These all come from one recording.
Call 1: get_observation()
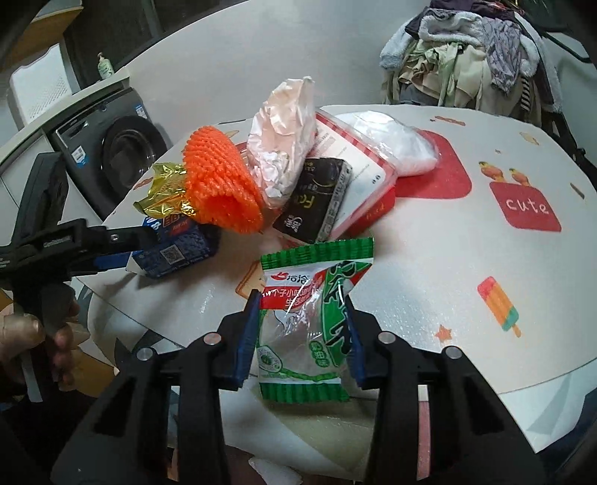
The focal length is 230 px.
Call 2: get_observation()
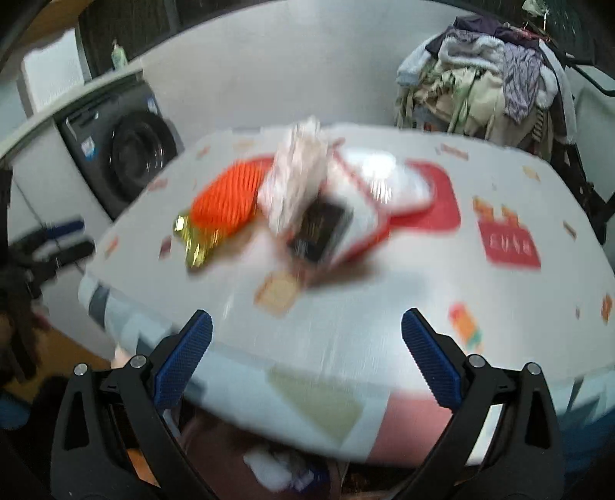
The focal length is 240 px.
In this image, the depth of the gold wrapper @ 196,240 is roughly 11 inches.
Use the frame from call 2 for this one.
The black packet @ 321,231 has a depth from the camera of 8 inches.
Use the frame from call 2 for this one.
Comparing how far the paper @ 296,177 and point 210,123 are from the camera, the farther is point 210,123.
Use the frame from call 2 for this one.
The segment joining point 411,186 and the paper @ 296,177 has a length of 5 inches.
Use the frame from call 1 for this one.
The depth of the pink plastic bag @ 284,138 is 7 inches.
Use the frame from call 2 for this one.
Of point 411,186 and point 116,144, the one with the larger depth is point 116,144.
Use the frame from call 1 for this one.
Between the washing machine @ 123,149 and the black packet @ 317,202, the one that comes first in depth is the black packet.
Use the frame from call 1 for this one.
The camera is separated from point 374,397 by 4 inches.
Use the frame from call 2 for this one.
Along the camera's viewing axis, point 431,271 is 9 inches out.
